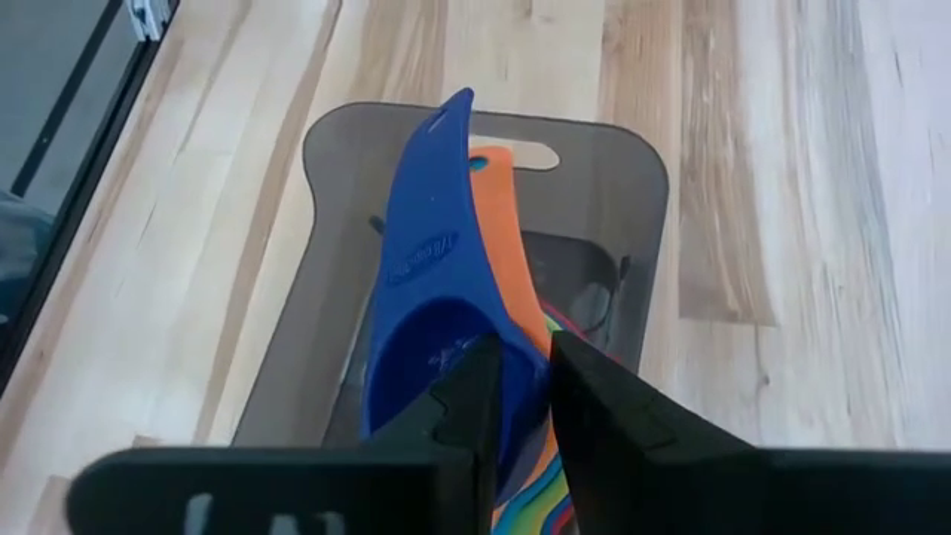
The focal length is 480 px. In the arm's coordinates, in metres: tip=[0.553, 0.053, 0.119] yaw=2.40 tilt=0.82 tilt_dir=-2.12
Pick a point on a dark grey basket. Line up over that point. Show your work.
Dark grey basket: pixel (624, 164)
Going straight down, the gripper lands at: (558, 424)
Error right in the picture: about 0.042 m
Error up in the picture: about 0.128 m
Picture right, in the arm's axes = (cos(yaw), sin(yaw)) = (cos(2.40), sin(2.40)) = (-0.737, 0.675)
Picture up, in the arm's axes = (-sin(yaw), cos(yaw)) = (-0.675, -0.737)
Move = error right * picture right + error up * picture up = 0.042 * (-0.737, 0.675) + 0.128 * (-0.675, -0.737) = (-0.117, -0.066) m
Goal = tip + move = (0.553, 0.053) + (-0.117, -0.066) = (0.436, -0.013) m
Length of the move = sqrt((-0.117)^2 + (-0.066)^2) = 0.134 m
Lined up before moving (within 0.02 m)? 0.134 >= 0.02, so no
